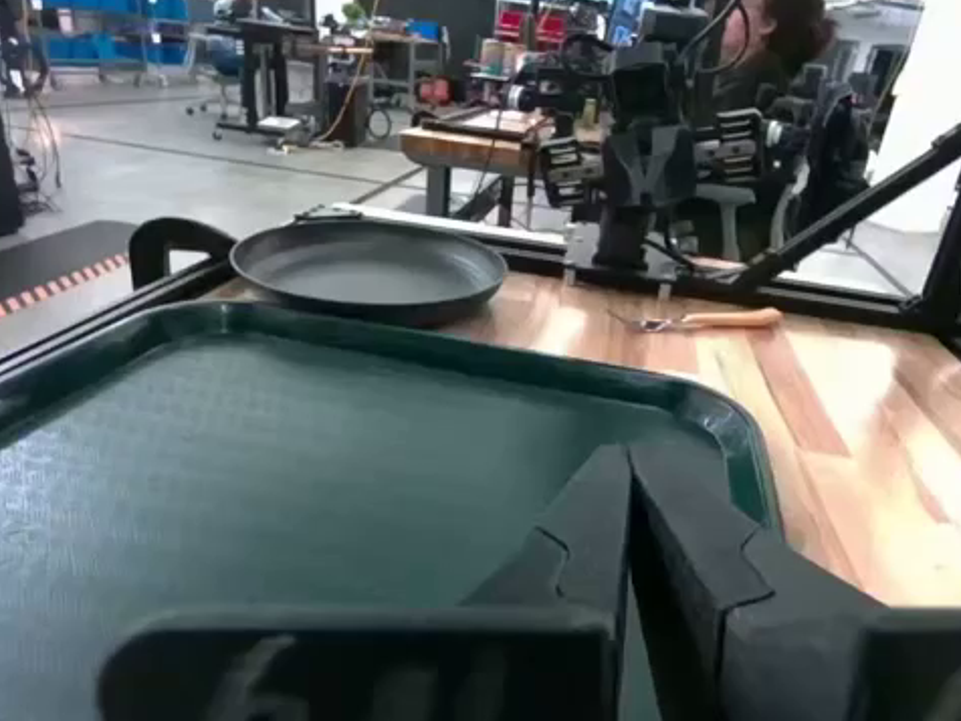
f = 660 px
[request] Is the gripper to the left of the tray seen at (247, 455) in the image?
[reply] No
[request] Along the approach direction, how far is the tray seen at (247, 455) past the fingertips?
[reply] Estimated 23.8 centimetres.
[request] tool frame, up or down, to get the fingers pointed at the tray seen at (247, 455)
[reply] Move the gripper down.
